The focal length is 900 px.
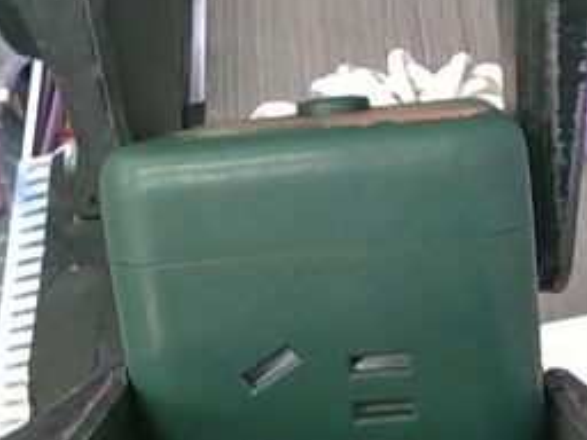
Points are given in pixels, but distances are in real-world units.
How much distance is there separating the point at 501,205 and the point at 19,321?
45.8cm

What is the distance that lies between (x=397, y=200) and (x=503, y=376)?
2.7cm

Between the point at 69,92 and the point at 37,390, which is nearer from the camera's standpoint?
the point at 69,92

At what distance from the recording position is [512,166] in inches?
4.39

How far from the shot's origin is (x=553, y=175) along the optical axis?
0.430 ft

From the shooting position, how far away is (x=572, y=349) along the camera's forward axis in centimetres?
38.7

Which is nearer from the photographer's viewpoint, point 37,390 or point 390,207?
point 390,207

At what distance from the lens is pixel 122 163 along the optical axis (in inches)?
4.65

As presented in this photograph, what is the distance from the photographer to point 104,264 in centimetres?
52.2

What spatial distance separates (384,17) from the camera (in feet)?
1.755

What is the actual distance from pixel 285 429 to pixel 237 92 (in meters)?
0.446

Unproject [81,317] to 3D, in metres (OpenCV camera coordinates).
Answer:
(-0.118, 0.055, 0.511)

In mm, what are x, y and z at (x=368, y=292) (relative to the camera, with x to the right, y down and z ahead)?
(10, 9, 113)

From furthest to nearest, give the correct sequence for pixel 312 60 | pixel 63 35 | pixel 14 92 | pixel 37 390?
1. pixel 14 92
2. pixel 312 60
3. pixel 37 390
4. pixel 63 35

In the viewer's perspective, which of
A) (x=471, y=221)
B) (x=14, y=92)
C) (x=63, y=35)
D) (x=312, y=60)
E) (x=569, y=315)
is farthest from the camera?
(x=14, y=92)

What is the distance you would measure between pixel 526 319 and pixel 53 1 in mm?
78

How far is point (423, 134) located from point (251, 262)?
0.027 metres

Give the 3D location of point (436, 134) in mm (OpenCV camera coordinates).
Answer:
(18, -11, 110)

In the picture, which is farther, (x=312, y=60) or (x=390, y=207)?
(x=312, y=60)

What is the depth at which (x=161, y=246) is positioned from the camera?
0.116 metres

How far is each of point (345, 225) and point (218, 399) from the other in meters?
0.029

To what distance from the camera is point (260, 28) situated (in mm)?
567

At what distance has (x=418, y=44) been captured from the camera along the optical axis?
0.516m
